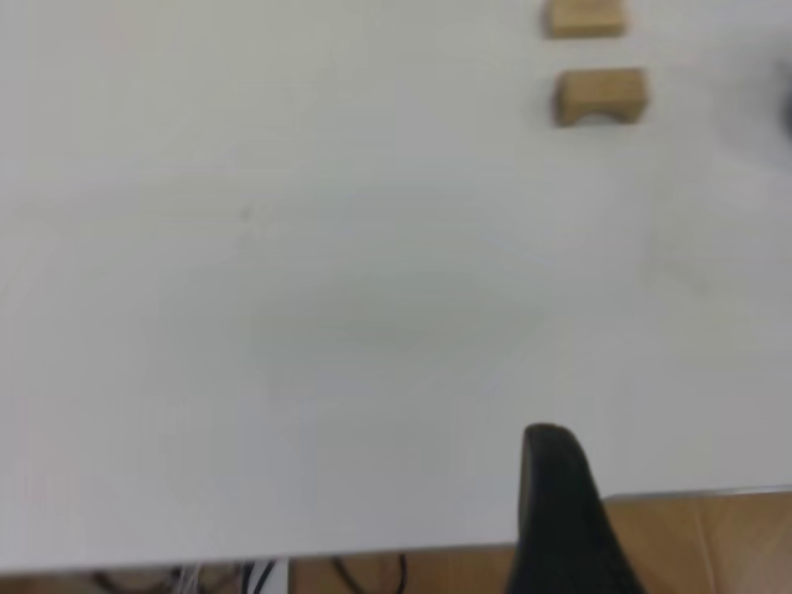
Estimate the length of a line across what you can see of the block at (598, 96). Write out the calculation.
Actual size ≈ 6.1 cm
Edge pixels: (557, 98), (648, 95)
Apparent size = √((648 - 557)² + (98 - 95)²) = 91 px
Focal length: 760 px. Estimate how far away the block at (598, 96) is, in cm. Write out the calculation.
Distance from the camera = focal length × actual size / apparent size = 760 × 6.1 / 91 = 50.9 cm
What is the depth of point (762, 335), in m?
0.490
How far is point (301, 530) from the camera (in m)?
0.445
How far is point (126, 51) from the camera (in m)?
0.586
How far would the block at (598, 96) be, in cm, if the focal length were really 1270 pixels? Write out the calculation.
Distance from the camera = focal length × actual size / apparent size = 1270 × 6.1 / 91 = 85.1 cm
